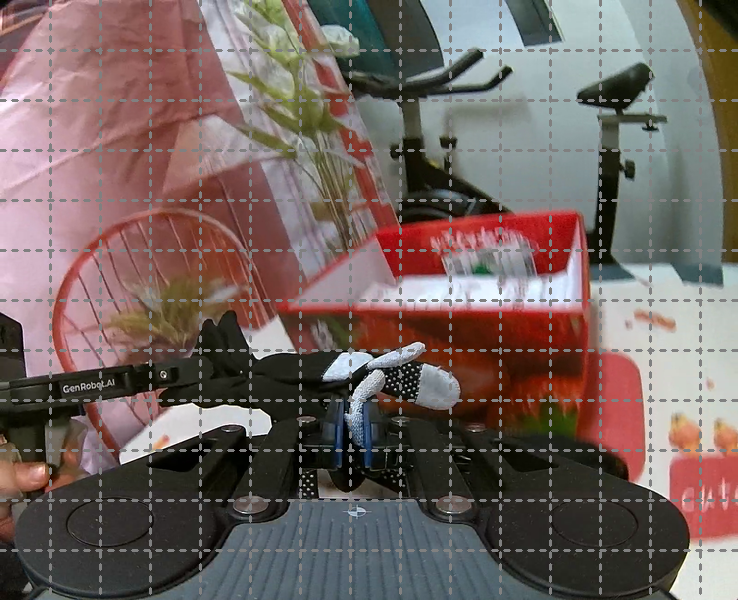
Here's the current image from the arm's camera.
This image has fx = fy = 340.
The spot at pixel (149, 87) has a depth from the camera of 42.8 centimeters.
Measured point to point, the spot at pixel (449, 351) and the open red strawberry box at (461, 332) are 2.3 centimeters apart.
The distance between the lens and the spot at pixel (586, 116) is 76.8 centimeters.
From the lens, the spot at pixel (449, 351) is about 26.4 centimeters away.
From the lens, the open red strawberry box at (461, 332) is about 24.7 centimeters away.
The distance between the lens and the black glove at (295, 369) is 16.5 centimeters.
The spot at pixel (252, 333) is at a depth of 66.4 centimeters.
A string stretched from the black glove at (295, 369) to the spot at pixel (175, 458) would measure 9.6 centimeters.
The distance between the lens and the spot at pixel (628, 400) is 23.8 centimeters.
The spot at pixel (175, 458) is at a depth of 7.1 centimeters.
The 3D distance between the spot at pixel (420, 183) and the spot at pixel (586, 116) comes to 63.3 centimeters.
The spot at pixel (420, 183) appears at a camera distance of 99.3 centimeters.
